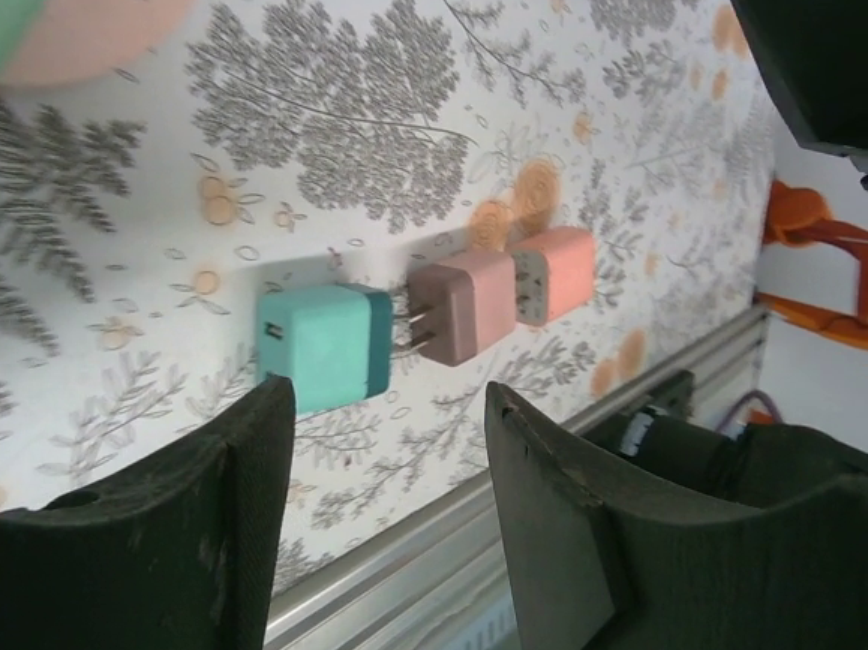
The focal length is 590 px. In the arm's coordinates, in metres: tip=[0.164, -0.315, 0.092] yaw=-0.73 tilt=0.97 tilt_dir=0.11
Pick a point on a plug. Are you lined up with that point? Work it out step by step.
Plug: at (553, 259)
Where the gripper would land if lowered straight down: (230, 337)
Error right in the image: about 0.156 m
Error up in the image: about 0.018 m
Image right, in the arm's axes = (cos(yaw), sin(yaw)) = (cos(-0.73), sin(-0.73)) = (0.745, -0.667)
Image up, in the arm's axes = (-sin(yaw), cos(yaw)) = (0.667, 0.745)
Move = error right * image right + error up * image up = 0.156 * (0.745, -0.667) + 0.018 * (0.667, 0.745) = (0.128, -0.091) m
New position = tip + move = (0.164, -0.315) + (0.128, -0.091) = (0.292, -0.406) m
Distance to move = sqrt(0.128^2 + (-0.091)^2) = 0.157 m
Lined up (within 0.02 m)? 0.157 >= 0.02, so no
